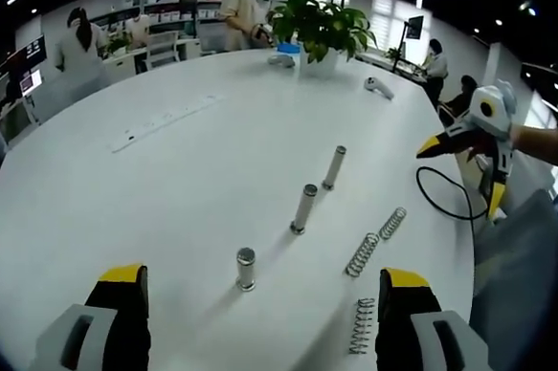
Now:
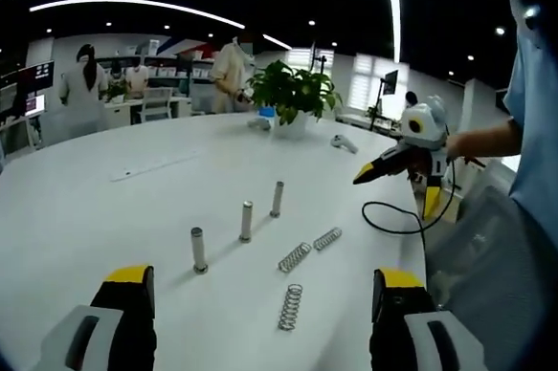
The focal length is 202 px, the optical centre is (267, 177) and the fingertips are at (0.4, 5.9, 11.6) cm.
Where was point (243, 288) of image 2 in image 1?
[305, 306]
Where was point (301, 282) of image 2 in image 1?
[372, 289]
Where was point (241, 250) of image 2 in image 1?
[295, 247]
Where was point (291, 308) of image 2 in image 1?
[363, 326]
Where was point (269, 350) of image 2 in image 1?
out of view
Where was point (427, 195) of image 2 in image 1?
[494, 192]
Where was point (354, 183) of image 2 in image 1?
[418, 156]
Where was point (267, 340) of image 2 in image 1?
[336, 368]
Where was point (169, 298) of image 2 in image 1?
[216, 328]
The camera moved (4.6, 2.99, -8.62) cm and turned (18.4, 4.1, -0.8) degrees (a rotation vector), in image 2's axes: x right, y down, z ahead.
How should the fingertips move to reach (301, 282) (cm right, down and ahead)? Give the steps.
Match in image 1: (372, 289)
Lens distortion: too large to triangulate
Depth by eye ≈ 20.3 cm
Right of the camera ≈ 3.8 cm
Down from the camera ≈ 11.8 cm
From the fingertips = (right, down, depth) − fingertips = (3.8, 11.8, 20.3) − (0.4, 5.9, 11.6) = (3.4, 5.9, 8.7) cm
Is that point where the fingertips would close? no
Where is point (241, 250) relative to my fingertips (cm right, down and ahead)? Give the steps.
Match in image 1: (295, 247)
Lens distortion: small
Without the rotation = (295, 247) rotated by (-18.4, -4.1, 0.8) degrees = (283, 331)
Shift in y = 331 − 250 = 81 px
Pixels from centre = 331 − 177 = 154 px
Depth = (focal length × move down − pixels from centre × move ahead) ÷ shift = (202 × 2.99 − 154 × (-8.62)) ÷ 81 = (603.98 − (-1327.48)) ÷ 81 = 1931.46 ÷ 81 = 23.8 cm
Right of the camera ≈ -3.2 cm
Down from the camera ≈ 9.1 cm
From the fingertips = (right, down, depth) − fingertips = (-3.2, 9.1, 23.8) − (0.4, 5.9, 11.6) = (-3.6, 3.2, 12.2) cm
Is that point where the fingertips would close? no
